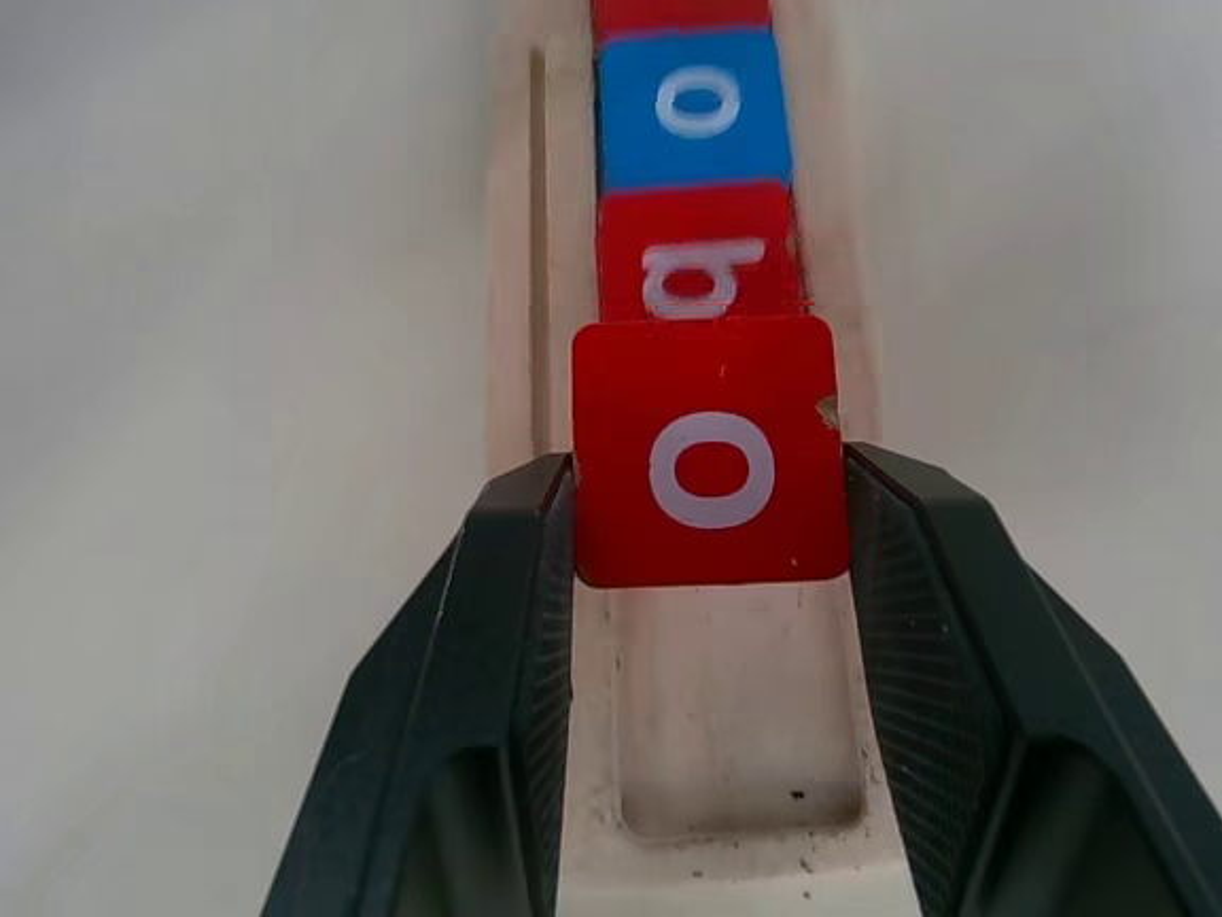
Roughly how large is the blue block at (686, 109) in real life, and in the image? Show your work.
Real span ≈ 2.8 cm
Endpoints: (602, 114), (784, 105)
Apparent span = sqrt((784 - 602)^2 + (114 - 105)^2) = 182 px
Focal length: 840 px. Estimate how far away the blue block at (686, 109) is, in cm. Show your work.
Distance = focal length * real span / apparent span = 840 * 2.8 / 182 = 12.9 cm
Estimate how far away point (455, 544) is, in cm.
7.5
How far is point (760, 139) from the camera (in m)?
0.126
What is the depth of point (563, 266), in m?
0.137
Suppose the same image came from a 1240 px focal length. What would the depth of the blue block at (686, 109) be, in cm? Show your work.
Distance = focal length * real span / apparent span = 1240 * 2.8 / 182 = 19.1 cm
